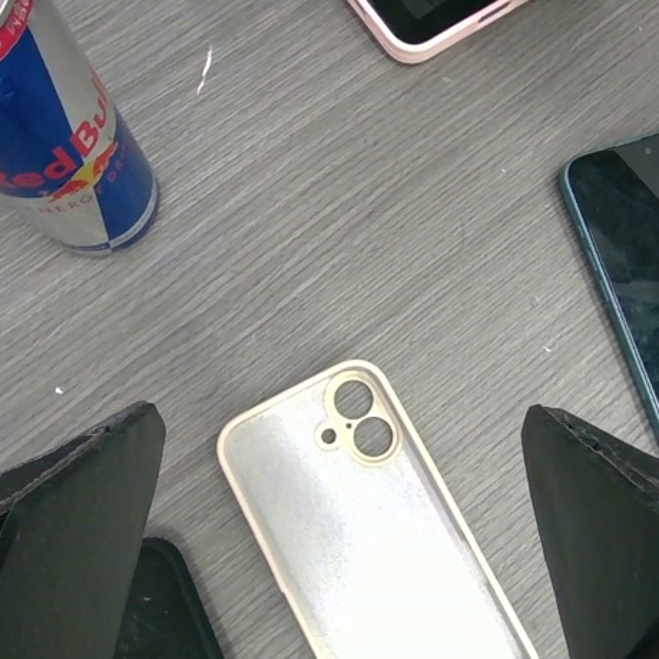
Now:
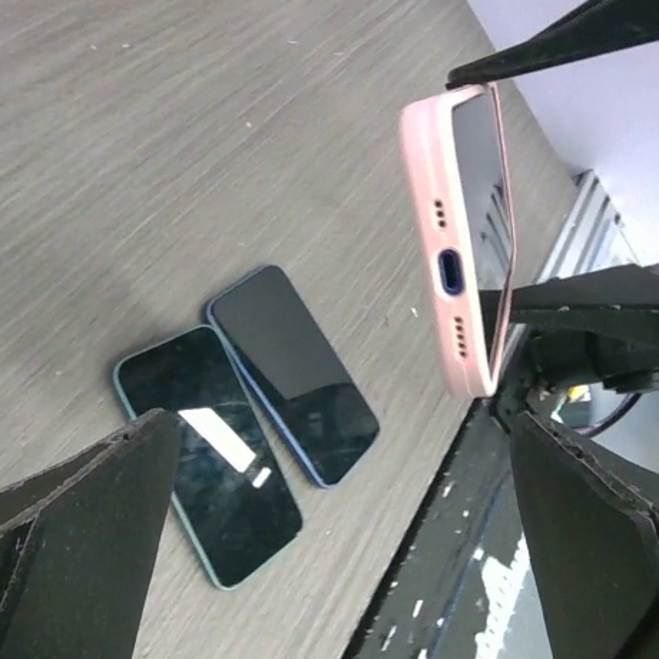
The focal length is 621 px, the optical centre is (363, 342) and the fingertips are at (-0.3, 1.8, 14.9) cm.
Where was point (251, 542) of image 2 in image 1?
out of view
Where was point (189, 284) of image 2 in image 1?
out of view
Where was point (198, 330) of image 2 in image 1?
out of view
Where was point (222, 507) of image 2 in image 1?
out of view
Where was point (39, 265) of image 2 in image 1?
[494, 58]
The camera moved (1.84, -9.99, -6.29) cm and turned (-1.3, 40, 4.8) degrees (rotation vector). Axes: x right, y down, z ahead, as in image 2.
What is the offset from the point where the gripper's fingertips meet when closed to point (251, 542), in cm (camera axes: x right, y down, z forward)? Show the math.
Same point in image 1: out of view, so can't triangulate
Depth by eye: about 36.9 cm
Right of the camera = (x - centre x) * depth / focal length = (251 - 363) * 36.9 / 621 = -6.7 cm
Down from the camera = (y - centre y) * depth / focal length = (542 - 342) * 36.9 / 621 = 11.9 cm
From the fingertips = (right, down, depth) - fingertips = (-6.7, 11.9, 36.9) - (-0.3, 1.8, 14.9) = (-6.4, 10.1, 22.0) cm
Between the fingers? no
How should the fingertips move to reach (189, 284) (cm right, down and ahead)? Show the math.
Same point in image 1: out of view, so can't triangulate
Depth by eye: about 38.3 cm
Right of the camera = (x - centre x) * depth / focal length = (189 - 363) * 38.3 / 621 = -10.7 cm
Down from the camera = (y - centre y) * depth / focal length = (284 - 342) * 38.3 / 621 = -3.6 cm
From the fingertips = (right, down, depth) - fingertips = (-10.7, -3.6, 38.3) - (-0.3, 1.8, 14.9) = (-10.4, -5.4, 23.4) cm
Between the fingers? no
